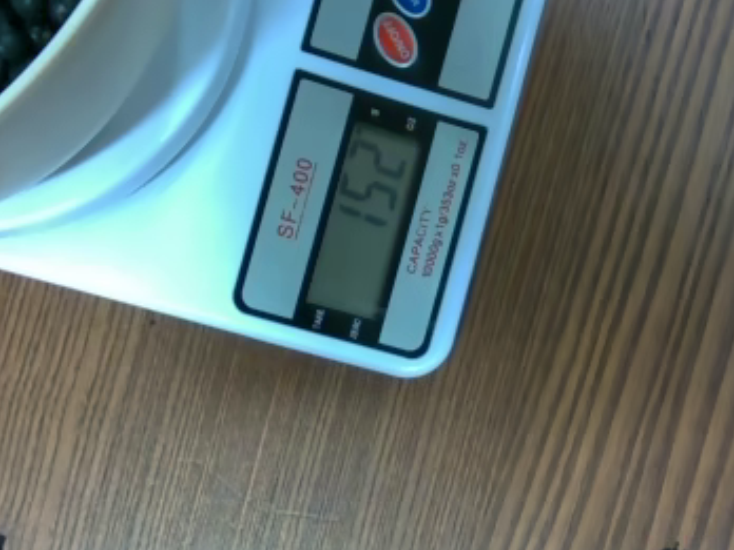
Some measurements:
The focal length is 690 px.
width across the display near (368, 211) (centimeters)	2
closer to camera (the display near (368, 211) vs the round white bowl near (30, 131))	round white bowl
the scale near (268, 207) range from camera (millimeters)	186
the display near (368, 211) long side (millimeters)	51
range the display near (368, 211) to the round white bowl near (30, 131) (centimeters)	9
